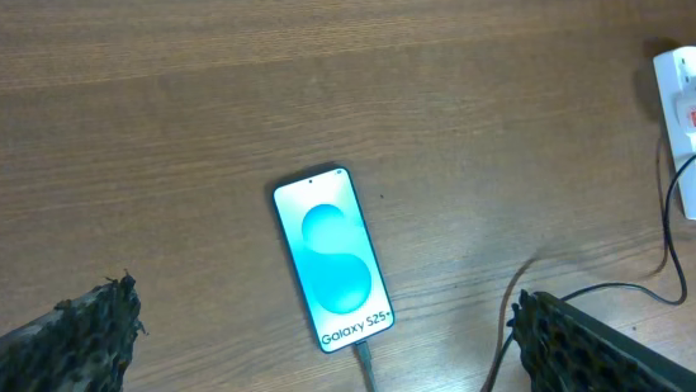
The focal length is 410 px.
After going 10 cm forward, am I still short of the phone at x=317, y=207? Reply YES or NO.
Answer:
YES
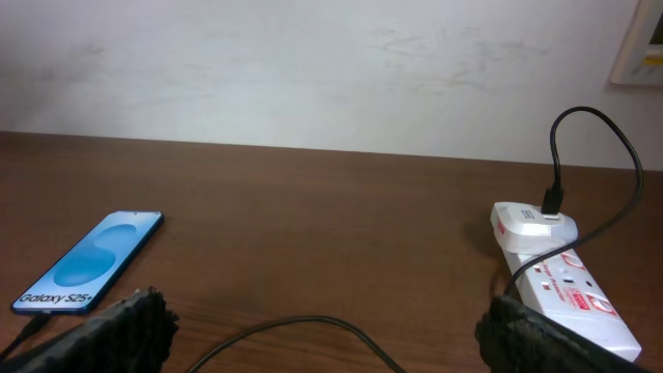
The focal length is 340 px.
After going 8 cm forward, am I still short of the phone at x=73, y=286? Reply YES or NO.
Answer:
YES
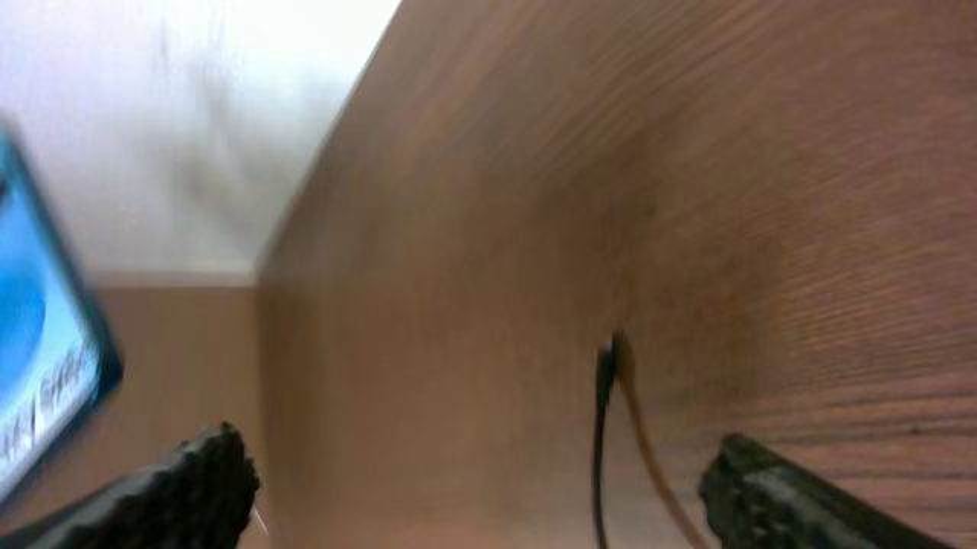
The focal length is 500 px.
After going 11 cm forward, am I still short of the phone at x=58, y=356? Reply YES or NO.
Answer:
NO
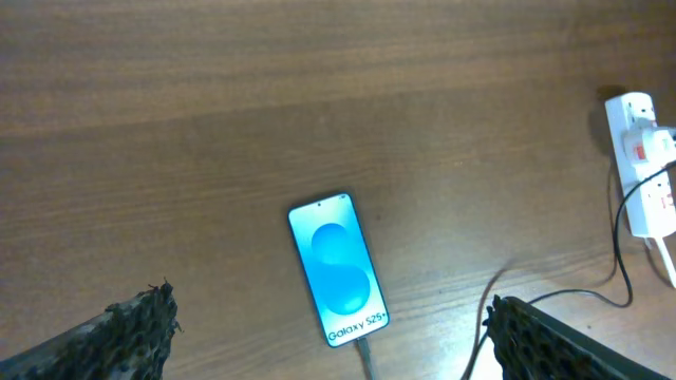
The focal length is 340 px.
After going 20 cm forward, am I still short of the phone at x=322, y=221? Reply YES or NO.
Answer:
YES
